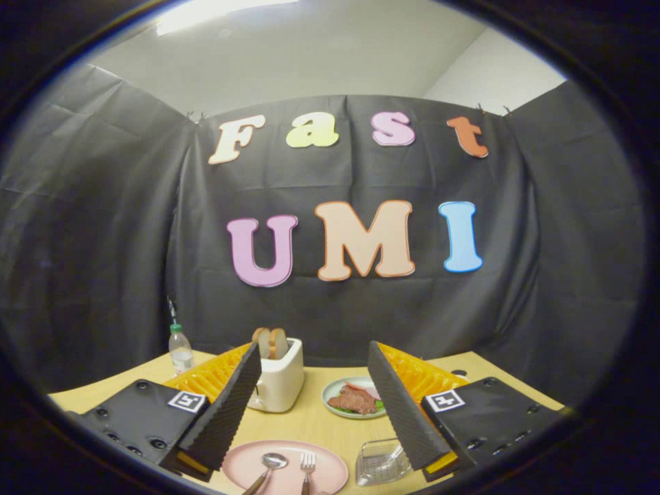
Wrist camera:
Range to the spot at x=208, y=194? I'd say 0.904 m.
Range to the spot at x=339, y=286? I'd say 0.775 m.
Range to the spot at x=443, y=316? I'd say 0.708 m.
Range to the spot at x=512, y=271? I'd say 0.648 m.
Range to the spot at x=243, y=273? I'd say 0.825 m.
